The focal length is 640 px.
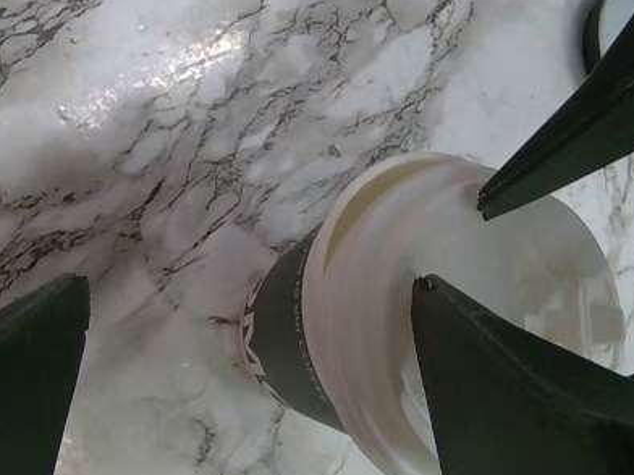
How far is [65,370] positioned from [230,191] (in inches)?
5.53

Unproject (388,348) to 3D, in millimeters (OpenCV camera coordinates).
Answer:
(17, 26, 153)

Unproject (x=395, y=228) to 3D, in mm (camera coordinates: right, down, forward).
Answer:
(19, -2, 159)

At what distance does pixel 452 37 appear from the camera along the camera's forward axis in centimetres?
32.6

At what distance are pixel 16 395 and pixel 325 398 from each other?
7.9cm

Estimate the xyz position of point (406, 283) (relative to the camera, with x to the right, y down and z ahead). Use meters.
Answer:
(0.022, 0.011, 0.156)

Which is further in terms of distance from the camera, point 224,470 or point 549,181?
point 224,470

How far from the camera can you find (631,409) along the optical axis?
75 mm

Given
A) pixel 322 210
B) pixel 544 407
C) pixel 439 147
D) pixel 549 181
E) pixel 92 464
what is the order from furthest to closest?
pixel 439 147 > pixel 322 210 > pixel 92 464 > pixel 549 181 > pixel 544 407

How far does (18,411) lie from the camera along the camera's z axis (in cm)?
10.8

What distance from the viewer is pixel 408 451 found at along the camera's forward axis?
15.6cm

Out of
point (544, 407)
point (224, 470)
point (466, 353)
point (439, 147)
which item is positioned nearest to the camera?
point (544, 407)

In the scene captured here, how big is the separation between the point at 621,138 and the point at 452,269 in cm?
4.9

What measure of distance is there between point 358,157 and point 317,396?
0.15 metres

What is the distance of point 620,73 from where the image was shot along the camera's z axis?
125 millimetres

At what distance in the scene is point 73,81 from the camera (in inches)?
9.10

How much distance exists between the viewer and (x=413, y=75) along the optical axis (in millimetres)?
313

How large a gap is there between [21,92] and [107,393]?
117mm

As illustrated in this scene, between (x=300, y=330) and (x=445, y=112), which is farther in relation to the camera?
(x=445, y=112)

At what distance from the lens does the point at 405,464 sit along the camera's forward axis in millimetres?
157

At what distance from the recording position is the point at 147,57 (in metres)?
0.24

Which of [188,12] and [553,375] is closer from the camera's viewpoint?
[553,375]

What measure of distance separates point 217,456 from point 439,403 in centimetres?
15.6
